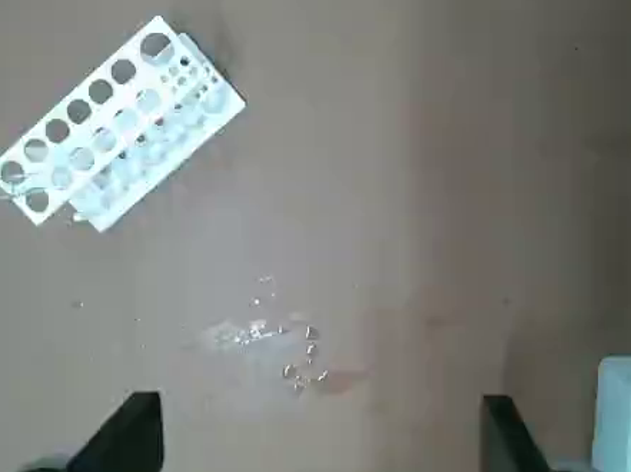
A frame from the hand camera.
Based on the wrist camera, what up or down move of the end effector aligns it with the white perforated rack @ (156, 100)? (Unit: centimeters)
Jog 12 centimeters up.
How far must the arm move sideways so the gripper is aligned with the white perforated rack @ (156, 100)? (Unit: centimeters)
Roughly 18 centimeters to the left for the white perforated rack @ (156, 100).
How far ahead, along the approach direction, is the white perforated rack @ (156, 100) from the gripper fingers? (Unit: centimeters)
37 centimeters ahead.
